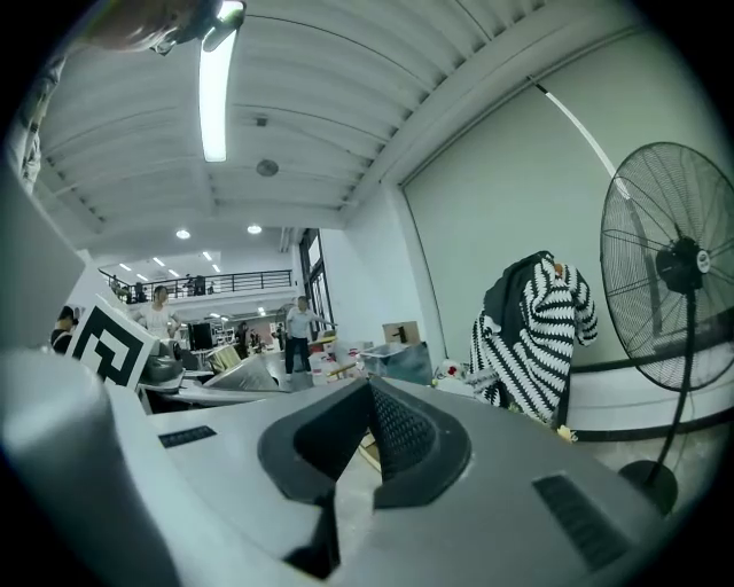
Prompt: Depth of pixel (294,374) from the viewer?
Response: 9.8 feet

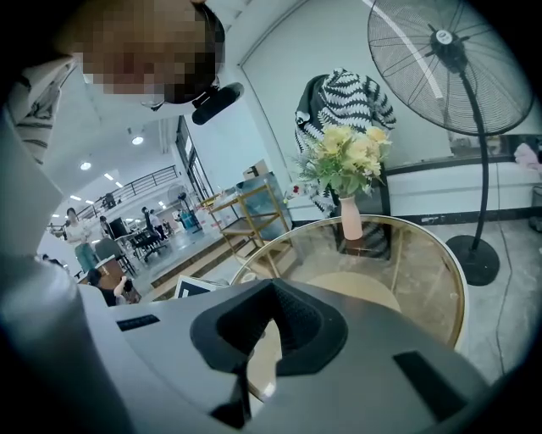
Prompt: Depth of pixel (205,158) from the viewer?
Response: 8.9 feet

